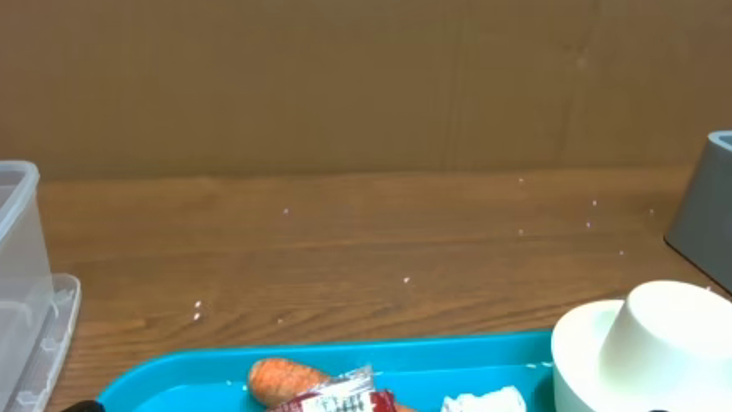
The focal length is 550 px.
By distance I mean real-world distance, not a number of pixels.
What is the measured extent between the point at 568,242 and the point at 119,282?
15.49 inches

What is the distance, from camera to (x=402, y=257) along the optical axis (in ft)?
1.563

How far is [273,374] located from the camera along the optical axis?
301mm

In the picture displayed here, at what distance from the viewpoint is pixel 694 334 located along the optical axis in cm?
25.3

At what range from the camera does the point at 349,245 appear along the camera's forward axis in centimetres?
49.2

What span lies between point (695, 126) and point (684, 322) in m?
0.509

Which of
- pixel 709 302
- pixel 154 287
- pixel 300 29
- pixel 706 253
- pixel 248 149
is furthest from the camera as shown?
pixel 248 149

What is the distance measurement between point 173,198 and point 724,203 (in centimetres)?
51.2

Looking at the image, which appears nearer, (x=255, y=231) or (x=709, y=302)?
(x=709, y=302)

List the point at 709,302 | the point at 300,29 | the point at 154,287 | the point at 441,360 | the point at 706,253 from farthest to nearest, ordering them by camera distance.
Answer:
the point at 300,29 > the point at 706,253 > the point at 154,287 > the point at 441,360 > the point at 709,302

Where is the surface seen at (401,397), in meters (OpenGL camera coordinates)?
(0.021, -0.116, -0.323)

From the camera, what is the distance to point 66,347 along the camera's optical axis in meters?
0.344

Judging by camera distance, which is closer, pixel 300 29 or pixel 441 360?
pixel 441 360

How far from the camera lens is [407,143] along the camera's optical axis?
62.8cm

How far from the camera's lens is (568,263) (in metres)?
0.472

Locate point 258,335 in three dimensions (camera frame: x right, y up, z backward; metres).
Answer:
(-0.075, -0.091, -0.377)

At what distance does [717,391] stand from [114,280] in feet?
1.348

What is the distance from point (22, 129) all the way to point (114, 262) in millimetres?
218

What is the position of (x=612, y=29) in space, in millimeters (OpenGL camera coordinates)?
(270, 193, -602)

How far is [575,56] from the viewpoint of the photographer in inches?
24.06

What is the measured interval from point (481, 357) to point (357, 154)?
0.329 metres

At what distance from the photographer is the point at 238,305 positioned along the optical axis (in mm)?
408

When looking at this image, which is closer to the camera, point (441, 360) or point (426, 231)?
point (441, 360)
